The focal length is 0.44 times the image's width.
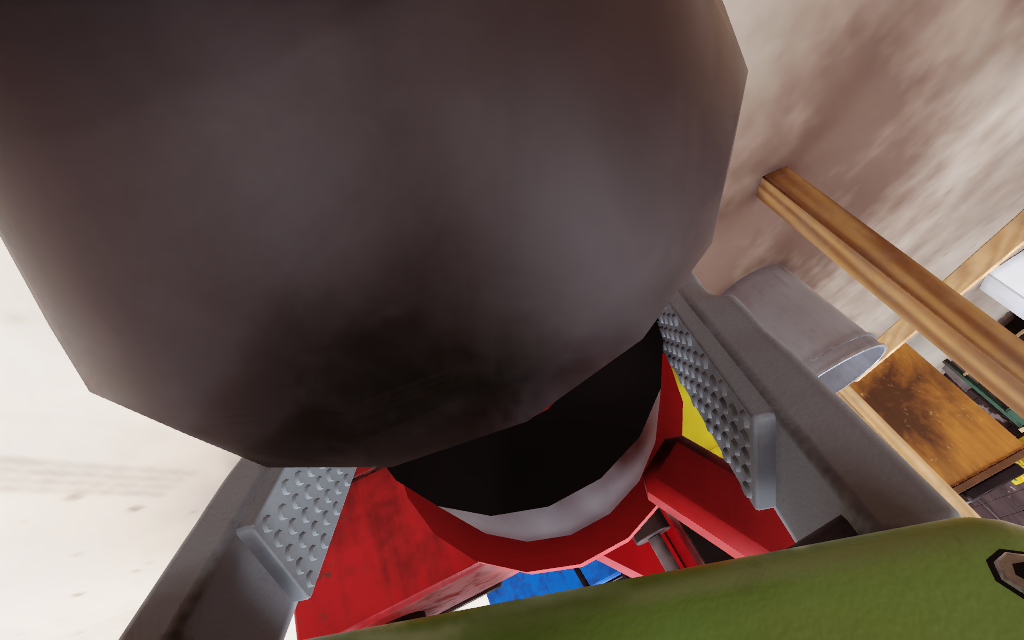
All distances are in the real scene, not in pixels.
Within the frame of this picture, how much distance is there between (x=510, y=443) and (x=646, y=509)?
2.09 inches

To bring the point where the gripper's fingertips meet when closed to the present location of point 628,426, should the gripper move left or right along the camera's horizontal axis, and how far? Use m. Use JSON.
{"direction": "right", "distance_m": 0.030}

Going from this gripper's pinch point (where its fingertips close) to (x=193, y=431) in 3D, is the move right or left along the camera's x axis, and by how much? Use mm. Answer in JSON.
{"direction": "left", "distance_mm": 27}

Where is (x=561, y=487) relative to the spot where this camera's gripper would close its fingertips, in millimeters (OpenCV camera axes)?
(14, 37, -41)

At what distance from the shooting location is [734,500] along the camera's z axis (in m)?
0.10

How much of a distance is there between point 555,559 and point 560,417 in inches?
1.99

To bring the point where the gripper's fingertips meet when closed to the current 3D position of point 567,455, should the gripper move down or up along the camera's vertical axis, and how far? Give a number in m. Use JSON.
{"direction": "down", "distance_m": 0.031}

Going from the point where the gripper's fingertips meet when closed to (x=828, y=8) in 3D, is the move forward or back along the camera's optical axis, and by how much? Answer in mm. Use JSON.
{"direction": "forward", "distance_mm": 807}

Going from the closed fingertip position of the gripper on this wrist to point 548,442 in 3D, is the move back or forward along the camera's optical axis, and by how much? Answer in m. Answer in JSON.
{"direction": "back", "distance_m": 0.035}

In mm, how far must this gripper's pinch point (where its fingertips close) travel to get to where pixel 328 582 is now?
1310

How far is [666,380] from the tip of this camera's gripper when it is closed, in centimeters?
5.9

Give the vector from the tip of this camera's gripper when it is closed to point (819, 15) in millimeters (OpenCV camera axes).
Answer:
(629, -620, 811)

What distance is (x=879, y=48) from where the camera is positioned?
109.9 centimetres

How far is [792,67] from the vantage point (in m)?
1.03

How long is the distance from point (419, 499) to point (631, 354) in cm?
8.6

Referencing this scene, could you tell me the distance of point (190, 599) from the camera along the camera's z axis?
0.230 ft

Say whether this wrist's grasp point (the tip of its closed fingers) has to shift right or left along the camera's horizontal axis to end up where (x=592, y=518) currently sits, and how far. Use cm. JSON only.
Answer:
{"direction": "right", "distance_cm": 2.6}

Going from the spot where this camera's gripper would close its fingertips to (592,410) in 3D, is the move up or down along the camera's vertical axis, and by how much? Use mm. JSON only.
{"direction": "down", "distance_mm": 22}

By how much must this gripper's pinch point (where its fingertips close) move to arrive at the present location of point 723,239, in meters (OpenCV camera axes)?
(0.654, -0.248, 1.301)

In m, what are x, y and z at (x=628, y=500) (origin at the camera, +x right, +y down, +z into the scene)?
(0.035, 0.054, 0.140)
